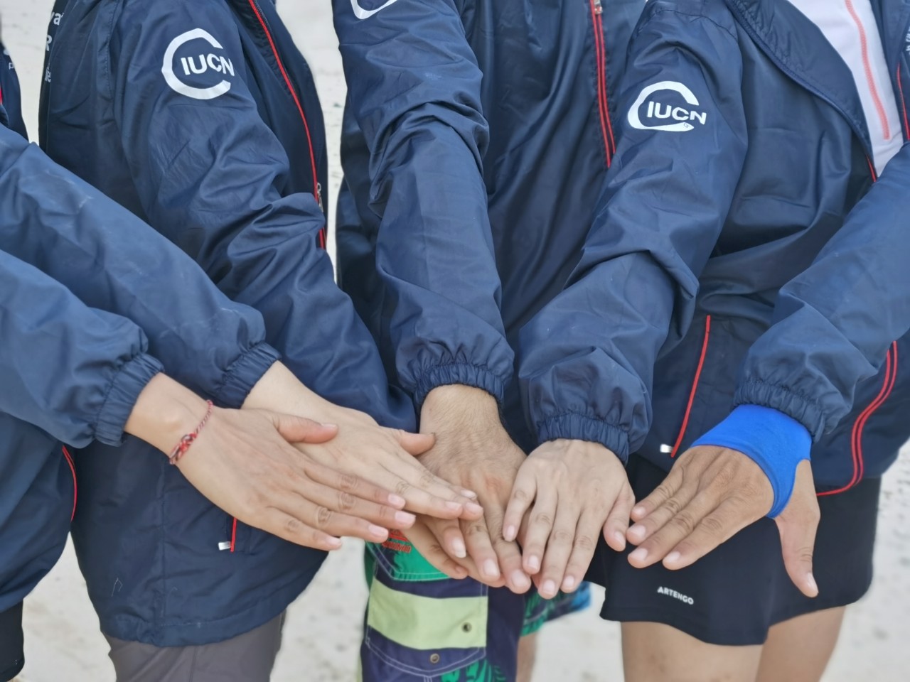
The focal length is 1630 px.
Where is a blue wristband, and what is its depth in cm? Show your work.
Location: (766, 445)
Edge pixels: (729, 415), (795, 472)
Size in pixels = √((795 − 729)² + (472 − 415)²) = 87 px
Real size ≈ 7.0 cm
Distance = focal length × real size ÷ size in pixels = 1630 × 7.0 ÷ 87 = 131.1 cm
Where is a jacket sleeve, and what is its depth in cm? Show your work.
Location: (643, 236)
Edge pixels: (574, 437), (712, 22)
Size in pixels = √((712 − 574)² + (437 − 22)²) = 437 px
Real size ≈ 37.0 cm
Distance = focal length × real size ÷ size in pixels = 1630 × 37.0 ÷ 437 = 138.0 cm
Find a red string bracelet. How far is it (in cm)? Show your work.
Location: (189, 437)
Edge pixels: (171, 463), (211, 401)
Size in pixels = √((211 − 171)² + (463 − 401)²) = 74 px
Real size ≈ 5.5 cm
Distance = focal length × real size ÷ size in pixels = 1630 × 5.5 ÷ 74 = 121.1 cm
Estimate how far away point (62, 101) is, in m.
1.38
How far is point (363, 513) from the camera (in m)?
1.26
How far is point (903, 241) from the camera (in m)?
1.36
